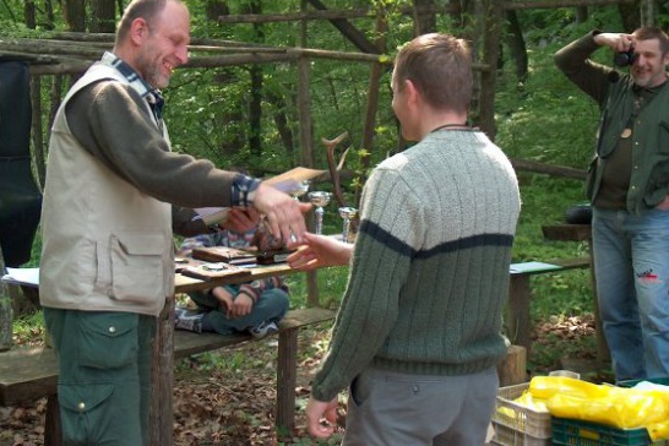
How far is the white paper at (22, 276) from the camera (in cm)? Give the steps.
Opposite edges: (1, 277), (38, 277)
Real size ≈ 16.5 cm
Size in pixels = 38 - 1 = 37 px
Focal length ≈ 1020 px
Depth = focal length × real size / size in pixels = 1020 × 16.5 / 37 = 454.9 cm
